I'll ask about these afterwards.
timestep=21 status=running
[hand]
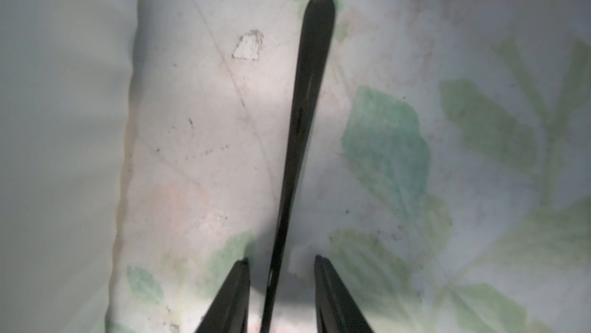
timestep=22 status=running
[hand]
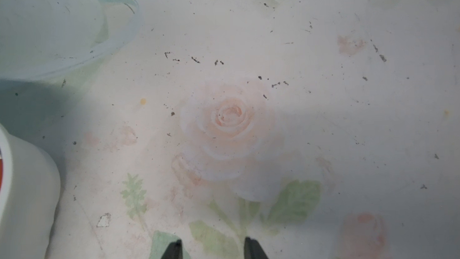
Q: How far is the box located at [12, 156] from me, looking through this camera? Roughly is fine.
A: 5 in
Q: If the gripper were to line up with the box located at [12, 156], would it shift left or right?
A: left
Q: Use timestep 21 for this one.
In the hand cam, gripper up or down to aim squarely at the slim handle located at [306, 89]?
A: up
